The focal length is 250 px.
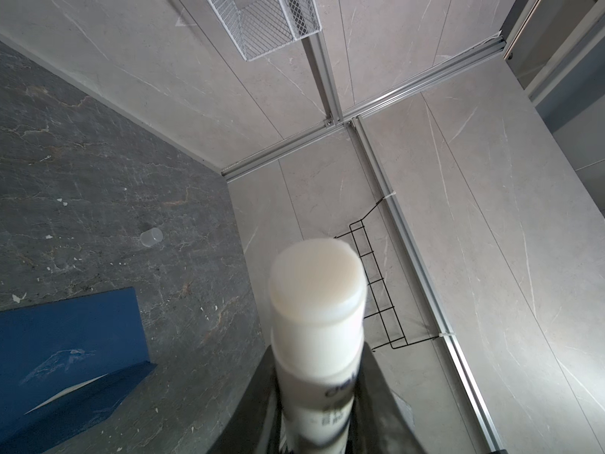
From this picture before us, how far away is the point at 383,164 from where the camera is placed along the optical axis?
0.773 meters

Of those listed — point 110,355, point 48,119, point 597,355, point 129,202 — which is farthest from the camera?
point 597,355

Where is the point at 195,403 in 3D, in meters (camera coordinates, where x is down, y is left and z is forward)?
(0.279, 0.180, 0.457)

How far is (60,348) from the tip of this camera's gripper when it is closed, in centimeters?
36.5

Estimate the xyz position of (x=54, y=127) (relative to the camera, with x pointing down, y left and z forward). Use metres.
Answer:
(-0.137, 0.363, 0.390)

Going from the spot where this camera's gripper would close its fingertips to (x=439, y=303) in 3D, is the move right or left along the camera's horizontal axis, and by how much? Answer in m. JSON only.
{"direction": "right", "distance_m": 0.354}

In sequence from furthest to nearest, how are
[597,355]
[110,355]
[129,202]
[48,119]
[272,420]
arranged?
[597,355] → [129,202] → [48,119] → [110,355] → [272,420]

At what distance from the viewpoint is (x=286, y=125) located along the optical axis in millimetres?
777

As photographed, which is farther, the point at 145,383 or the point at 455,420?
the point at 455,420

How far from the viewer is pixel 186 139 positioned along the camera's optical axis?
0.687 metres

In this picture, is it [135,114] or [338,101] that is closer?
[135,114]

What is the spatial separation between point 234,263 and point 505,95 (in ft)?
3.001

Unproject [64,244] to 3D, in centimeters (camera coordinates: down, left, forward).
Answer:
(2.1, 31.0, 35.4)

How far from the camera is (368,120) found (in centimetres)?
80.9

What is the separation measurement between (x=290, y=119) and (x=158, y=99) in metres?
0.343

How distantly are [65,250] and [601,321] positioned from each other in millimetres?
1050

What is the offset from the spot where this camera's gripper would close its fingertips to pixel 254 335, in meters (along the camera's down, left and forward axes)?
(0.220, 0.130, 0.602)

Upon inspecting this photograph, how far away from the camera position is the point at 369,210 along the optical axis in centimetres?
75.9

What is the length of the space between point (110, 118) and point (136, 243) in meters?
0.231

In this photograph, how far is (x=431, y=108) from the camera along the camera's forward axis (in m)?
0.755

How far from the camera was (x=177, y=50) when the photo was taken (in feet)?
1.556

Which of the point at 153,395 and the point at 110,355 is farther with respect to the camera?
the point at 153,395

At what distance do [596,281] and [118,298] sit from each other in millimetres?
1000

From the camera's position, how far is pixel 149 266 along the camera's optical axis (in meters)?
0.464

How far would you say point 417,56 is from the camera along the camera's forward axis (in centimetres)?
67.7

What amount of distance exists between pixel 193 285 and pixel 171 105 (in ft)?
1.232

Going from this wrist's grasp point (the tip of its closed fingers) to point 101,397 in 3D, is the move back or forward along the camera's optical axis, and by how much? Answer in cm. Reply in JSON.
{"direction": "forward", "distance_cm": 22.6}
